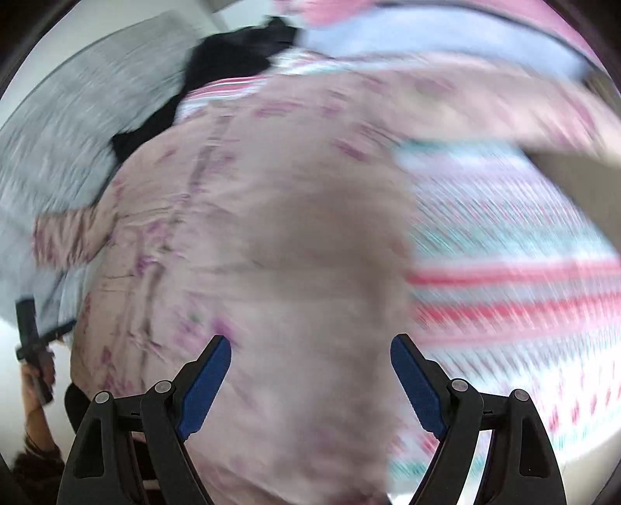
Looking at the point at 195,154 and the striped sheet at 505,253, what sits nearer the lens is the striped sheet at 505,253.
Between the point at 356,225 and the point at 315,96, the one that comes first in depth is the point at 356,225.
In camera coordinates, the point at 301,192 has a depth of 0.224 m.
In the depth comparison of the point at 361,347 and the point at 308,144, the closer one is the point at 361,347.
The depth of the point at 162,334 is 0.192 m.
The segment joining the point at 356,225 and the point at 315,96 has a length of 0.241 m.
